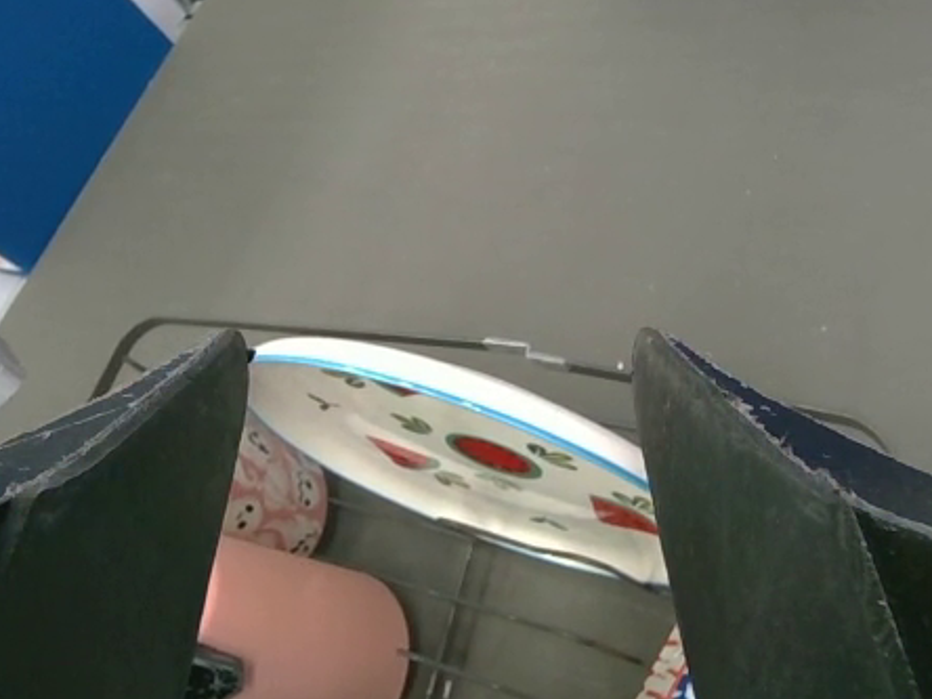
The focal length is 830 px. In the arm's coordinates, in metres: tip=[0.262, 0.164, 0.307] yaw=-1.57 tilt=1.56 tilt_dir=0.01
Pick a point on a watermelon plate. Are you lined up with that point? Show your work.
Watermelon plate: at (460, 450)
Spot straight below the gripper: (733, 668)
Offset right in the picture ≈ -0.077 m
Offset up in the picture ≈ 0.068 m
Picture right, in the arm's axes = (cos(yaw), sin(yaw)) = (cos(-1.57), sin(-1.57)) = (0.001, -1.000)
Picture up, in the arm's axes = (-sin(yaw), cos(yaw)) = (1.000, 0.001)
Move = offset right × picture right + offset up × picture up = -0.077 × (0.001, -1.000) + 0.068 × (1.000, 0.001) = (0.068, 0.077) m
Goal = tip + move = (0.262, 0.164) + (0.068, 0.077) = (0.330, 0.241) m
Distance to move = √(0.068² + 0.077²) = 0.103 m
Lined up (within 0.02 m)? 0.103 ≥ 0.02, so no
